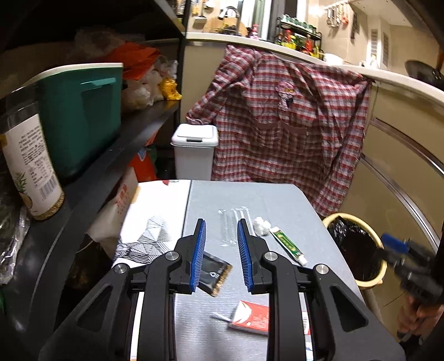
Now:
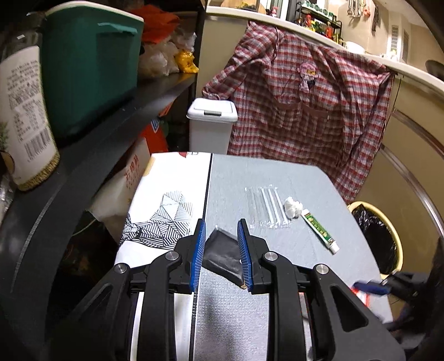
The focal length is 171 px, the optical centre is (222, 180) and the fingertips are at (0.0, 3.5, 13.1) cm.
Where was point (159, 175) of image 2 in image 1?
[145, 201]
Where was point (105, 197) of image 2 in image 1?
[100, 222]
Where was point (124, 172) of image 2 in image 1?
[115, 200]
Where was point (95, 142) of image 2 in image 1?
[90, 182]
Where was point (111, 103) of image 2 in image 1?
[100, 146]
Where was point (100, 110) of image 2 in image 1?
[92, 152]
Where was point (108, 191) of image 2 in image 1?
[102, 217]
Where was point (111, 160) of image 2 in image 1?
[104, 192]
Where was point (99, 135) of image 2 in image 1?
[92, 176]
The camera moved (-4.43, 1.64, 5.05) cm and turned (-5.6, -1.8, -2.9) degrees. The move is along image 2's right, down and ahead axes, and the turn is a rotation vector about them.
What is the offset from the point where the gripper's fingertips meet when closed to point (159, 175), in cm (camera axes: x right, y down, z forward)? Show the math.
In image 1: (145, 201)
Lens distortion: small
With the camera's turn undone = (145, 201) rotated by (5.6, 1.8, 2.9) degrees = (151, 180)
Shift in x = 151 - 159 = -8 px, too small to triangulate
Depth by eye: about 33.1 cm
Right of the camera: about -12.8 cm
Down from the camera: about -1.1 cm
From the fingertips = (right, down, depth) - fingertips = (-12.8, -1.1, 33.1) - (0.0, 3.5, 13.1) = (-12.8, -4.6, 20.0) cm
Is that point where the fingertips would close? no
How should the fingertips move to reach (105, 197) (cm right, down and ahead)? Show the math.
In image 1: (100, 222)
Lens distortion: too large to triangulate
Depth by eye: about 24.5 cm
Right of the camera: about -20.3 cm
Down from the camera: about 2.9 cm
From the fingertips = (right, down, depth) - fingertips = (-20.3, 2.9, 24.5) - (0.0, 3.5, 13.1) = (-20.3, -0.6, 11.4) cm
Is that point where the fingertips would close? no
